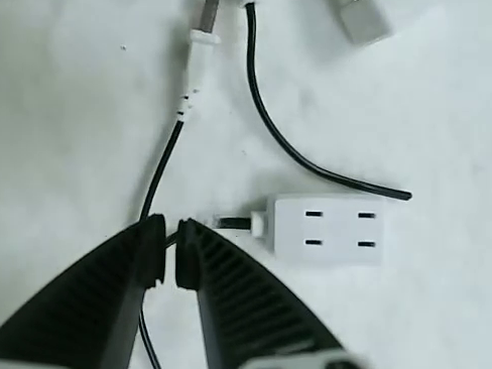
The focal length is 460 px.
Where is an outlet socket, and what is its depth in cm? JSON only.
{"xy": [328, 228], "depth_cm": 19.1}
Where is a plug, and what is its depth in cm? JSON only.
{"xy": [196, 60], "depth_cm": 19.2}
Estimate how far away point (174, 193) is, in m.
0.209
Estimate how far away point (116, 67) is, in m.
0.208
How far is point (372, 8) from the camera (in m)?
0.189
